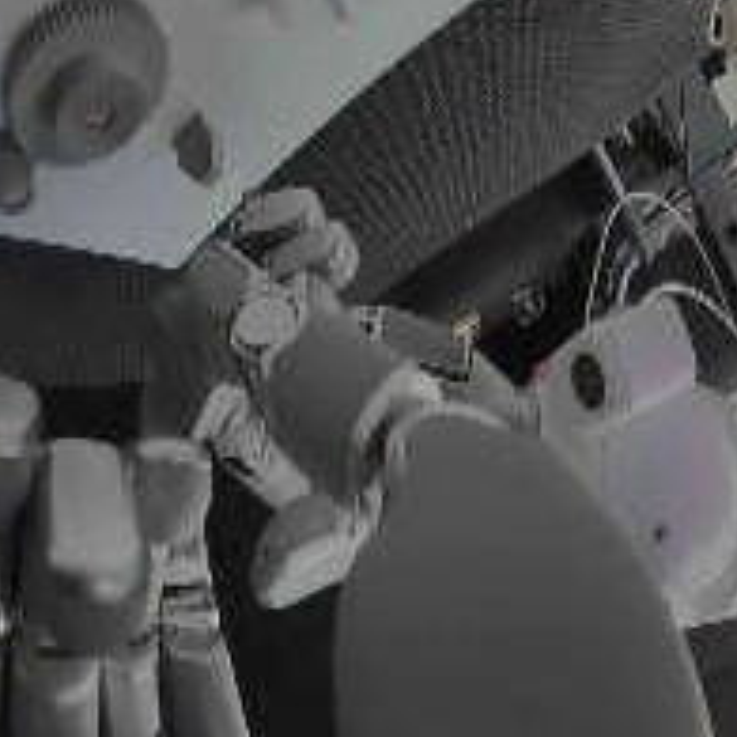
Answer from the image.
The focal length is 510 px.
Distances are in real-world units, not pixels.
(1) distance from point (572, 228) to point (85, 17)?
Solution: 134.7 cm
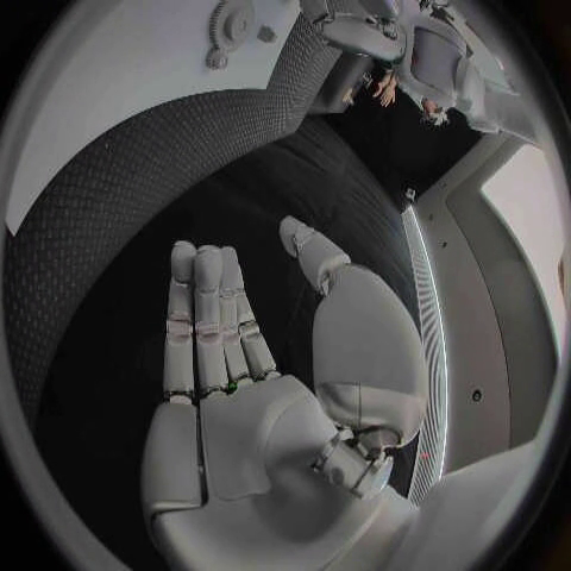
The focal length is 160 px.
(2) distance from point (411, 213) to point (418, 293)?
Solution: 118.7 cm
